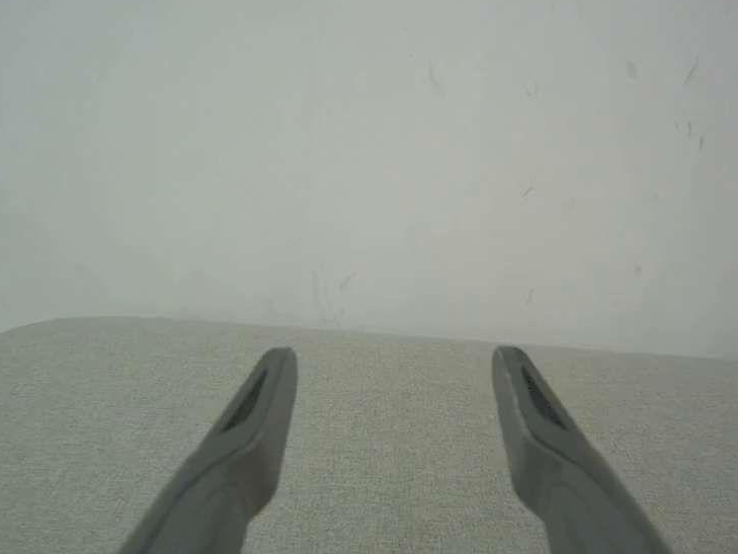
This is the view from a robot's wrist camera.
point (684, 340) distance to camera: 60.8 centimeters.
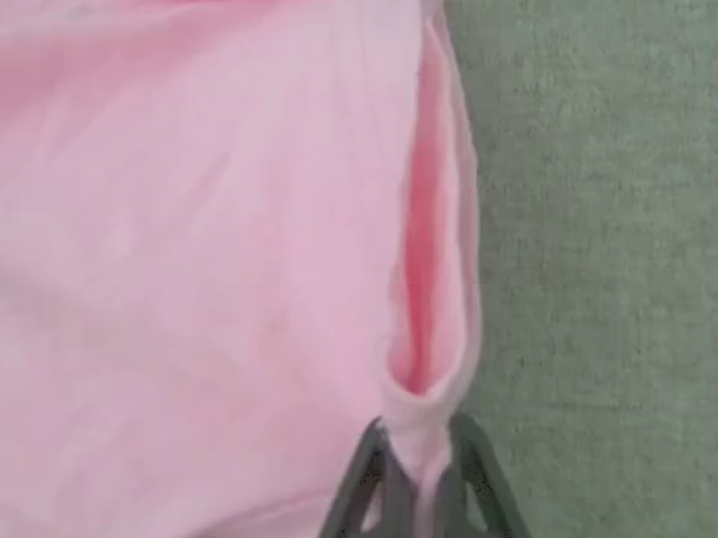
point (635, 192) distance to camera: 15.2 centimeters.
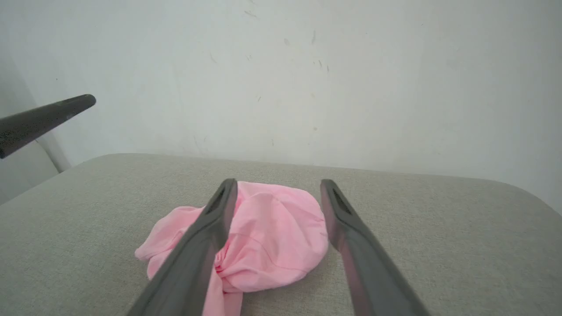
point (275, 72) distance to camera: 54.0 centimeters.
